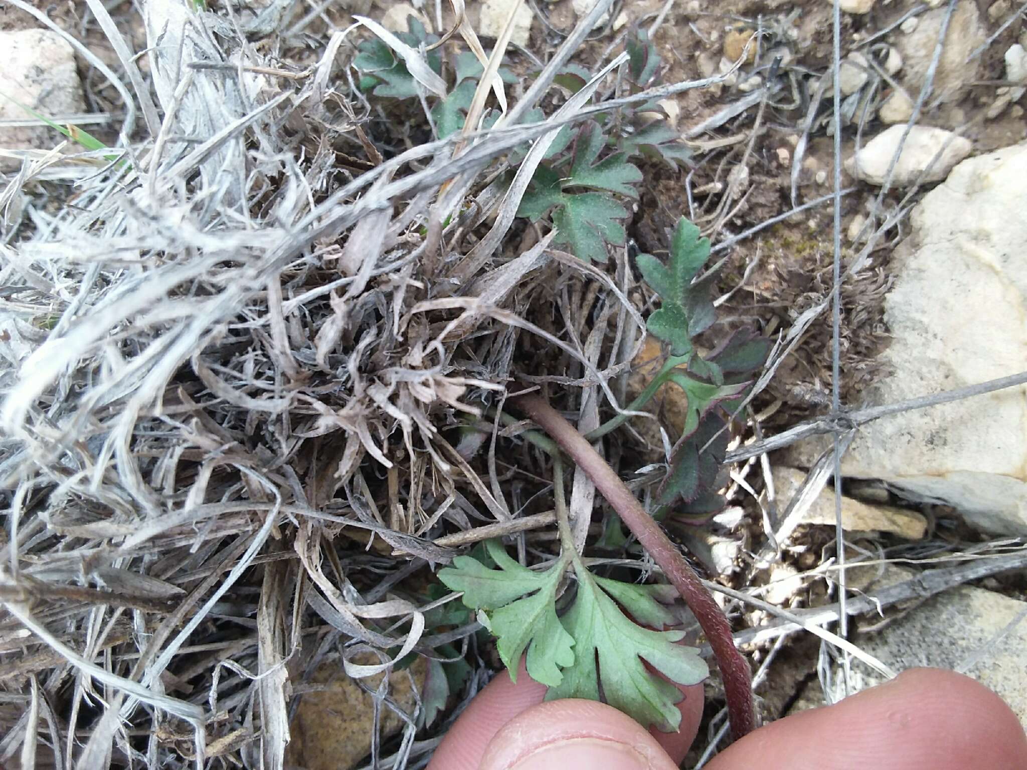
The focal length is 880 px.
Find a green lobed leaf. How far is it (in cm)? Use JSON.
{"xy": [582, 633], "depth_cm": 10.5}
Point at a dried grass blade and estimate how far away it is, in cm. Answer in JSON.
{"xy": [526, 178], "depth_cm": 10.1}
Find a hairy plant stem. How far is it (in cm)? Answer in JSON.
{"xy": [658, 553], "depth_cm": 10.5}
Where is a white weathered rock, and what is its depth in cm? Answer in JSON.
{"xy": [848, 510], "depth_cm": 12.1}
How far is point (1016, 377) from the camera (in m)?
0.109
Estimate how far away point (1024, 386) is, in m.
0.111
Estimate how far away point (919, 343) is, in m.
0.118
